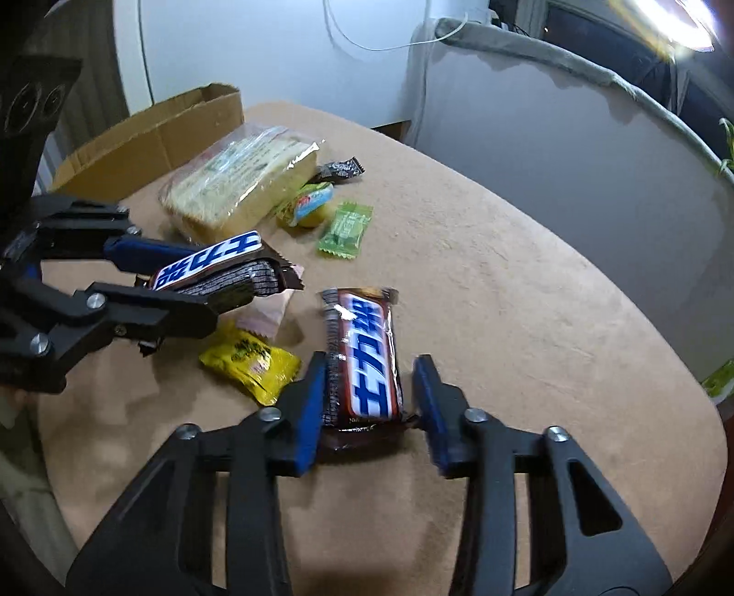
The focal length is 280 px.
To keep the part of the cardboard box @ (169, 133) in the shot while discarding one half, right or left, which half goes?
Right.
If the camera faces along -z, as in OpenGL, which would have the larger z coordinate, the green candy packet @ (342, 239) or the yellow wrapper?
The yellow wrapper.
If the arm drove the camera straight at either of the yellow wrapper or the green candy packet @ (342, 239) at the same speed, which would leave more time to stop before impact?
The green candy packet.
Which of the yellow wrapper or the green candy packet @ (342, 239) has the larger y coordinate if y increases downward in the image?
The yellow wrapper.
